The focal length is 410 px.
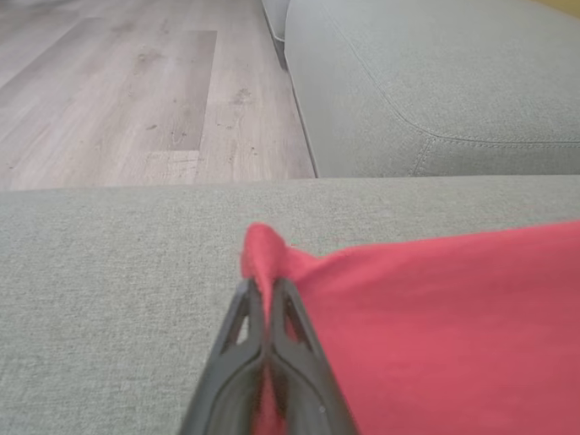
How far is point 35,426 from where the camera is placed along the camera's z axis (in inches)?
5.61

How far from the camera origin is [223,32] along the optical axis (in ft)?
6.699

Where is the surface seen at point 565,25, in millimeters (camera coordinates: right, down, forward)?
(486, -338, 778)

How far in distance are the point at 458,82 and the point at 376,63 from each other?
0.144m

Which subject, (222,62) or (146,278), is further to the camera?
(222,62)

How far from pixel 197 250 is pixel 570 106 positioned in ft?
1.591

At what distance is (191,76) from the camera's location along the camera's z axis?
155.3cm

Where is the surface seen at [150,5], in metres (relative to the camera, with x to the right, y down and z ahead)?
(-0.814, -1.235, 2.469)

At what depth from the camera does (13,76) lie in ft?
4.876

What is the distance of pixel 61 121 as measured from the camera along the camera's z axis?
1213mm

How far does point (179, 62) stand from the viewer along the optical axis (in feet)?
5.486

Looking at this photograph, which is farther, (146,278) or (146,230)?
(146,230)

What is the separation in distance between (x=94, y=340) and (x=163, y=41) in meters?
1.971

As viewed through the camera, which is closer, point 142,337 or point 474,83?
point 142,337

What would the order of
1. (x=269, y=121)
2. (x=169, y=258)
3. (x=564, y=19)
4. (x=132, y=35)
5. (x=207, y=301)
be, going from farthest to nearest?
(x=132, y=35) > (x=269, y=121) > (x=564, y=19) > (x=169, y=258) > (x=207, y=301)

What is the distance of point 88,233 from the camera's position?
0.244m

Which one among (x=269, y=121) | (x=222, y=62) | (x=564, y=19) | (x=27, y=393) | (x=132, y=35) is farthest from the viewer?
(x=132, y=35)

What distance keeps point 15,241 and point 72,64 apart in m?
1.641

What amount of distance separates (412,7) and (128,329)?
2.774ft

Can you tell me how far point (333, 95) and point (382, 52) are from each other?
0.109 metres

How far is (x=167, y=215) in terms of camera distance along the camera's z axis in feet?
0.868

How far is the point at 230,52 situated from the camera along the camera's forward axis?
1786 millimetres

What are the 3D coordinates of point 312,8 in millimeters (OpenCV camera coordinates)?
(54, -513, 1068)
